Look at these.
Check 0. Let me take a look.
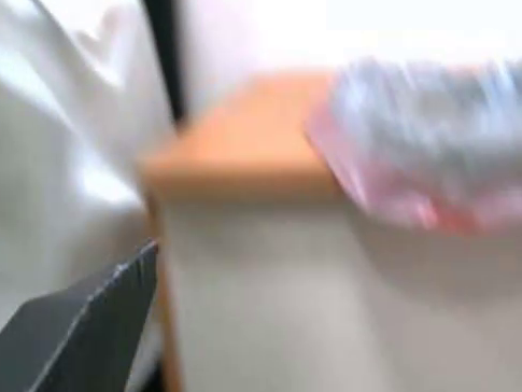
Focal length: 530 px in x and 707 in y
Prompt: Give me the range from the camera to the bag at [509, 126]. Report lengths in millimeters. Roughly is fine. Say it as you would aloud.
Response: two hundred fifty-four millimetres

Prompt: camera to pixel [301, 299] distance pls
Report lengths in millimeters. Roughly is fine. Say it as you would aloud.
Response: three hundred forty millimetres

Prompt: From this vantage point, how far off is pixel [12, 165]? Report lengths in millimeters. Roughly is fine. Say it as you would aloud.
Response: two hundred one millimetres

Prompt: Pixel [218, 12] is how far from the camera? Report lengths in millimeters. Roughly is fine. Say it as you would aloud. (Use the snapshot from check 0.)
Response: six hundred forty-seven millimetres

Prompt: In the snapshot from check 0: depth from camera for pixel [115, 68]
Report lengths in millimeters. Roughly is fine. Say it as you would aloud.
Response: four hundred forty-five millimetres

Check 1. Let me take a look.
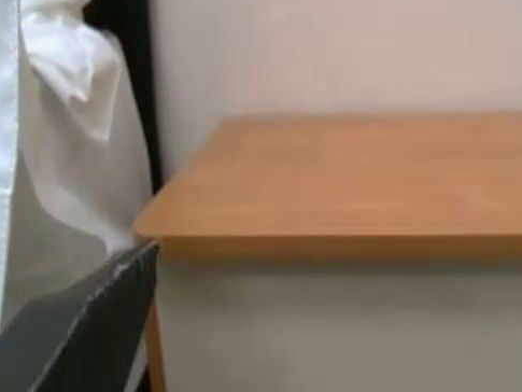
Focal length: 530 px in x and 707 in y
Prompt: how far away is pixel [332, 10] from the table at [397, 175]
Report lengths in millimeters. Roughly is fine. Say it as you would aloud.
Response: two hundred fifty-five millimetres

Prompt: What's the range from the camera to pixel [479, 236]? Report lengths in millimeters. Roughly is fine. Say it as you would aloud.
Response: three hundred forty-one millimetres

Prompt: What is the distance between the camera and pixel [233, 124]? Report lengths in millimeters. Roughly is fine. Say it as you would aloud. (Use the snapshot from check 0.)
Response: four hundred thirty-four millimetres

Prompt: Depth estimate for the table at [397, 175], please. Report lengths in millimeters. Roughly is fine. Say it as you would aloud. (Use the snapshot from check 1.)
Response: four hundred fifty-nine millimetres

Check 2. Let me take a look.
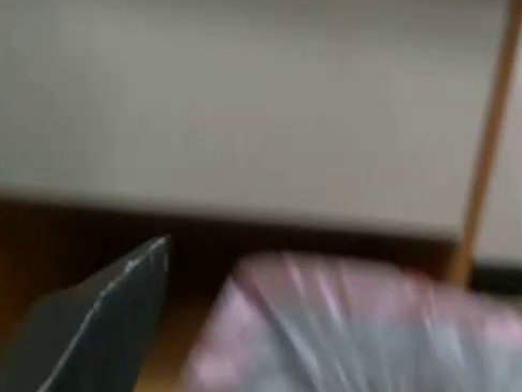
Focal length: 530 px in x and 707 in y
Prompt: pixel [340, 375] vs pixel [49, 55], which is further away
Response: pixel [49, 55]

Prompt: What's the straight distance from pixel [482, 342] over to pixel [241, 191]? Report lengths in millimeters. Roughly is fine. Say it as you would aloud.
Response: one hundred seventy-nine millimetres

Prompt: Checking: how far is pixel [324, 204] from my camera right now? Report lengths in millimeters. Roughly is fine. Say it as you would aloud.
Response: three hundred sixty-nine millimetres

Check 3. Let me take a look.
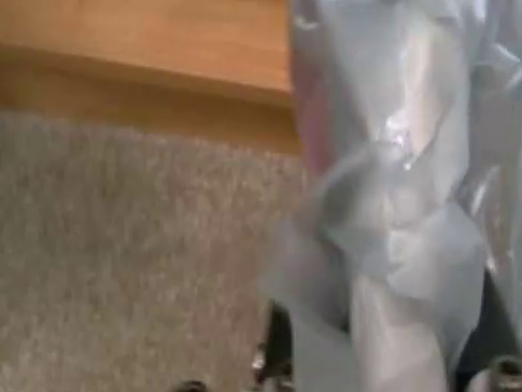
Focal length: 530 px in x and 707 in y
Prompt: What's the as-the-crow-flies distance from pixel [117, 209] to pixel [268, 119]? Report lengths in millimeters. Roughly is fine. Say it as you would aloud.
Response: one hundred twenty millimetres

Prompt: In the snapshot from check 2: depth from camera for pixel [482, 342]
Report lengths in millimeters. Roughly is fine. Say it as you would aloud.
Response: two hundred fifty-nine millimetres

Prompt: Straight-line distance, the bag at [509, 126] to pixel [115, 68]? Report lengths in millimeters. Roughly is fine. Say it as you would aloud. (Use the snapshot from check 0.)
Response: three hundred ten millimetres

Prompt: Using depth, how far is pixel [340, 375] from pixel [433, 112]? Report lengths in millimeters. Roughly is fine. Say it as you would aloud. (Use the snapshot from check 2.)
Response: one hundred sixty-two millimetres

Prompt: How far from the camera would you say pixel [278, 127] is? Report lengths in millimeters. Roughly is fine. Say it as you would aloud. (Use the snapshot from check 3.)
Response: three hundred seventy-nine millimetres

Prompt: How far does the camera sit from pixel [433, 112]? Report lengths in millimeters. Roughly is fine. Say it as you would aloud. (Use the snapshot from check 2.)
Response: three hundred forty millimetres

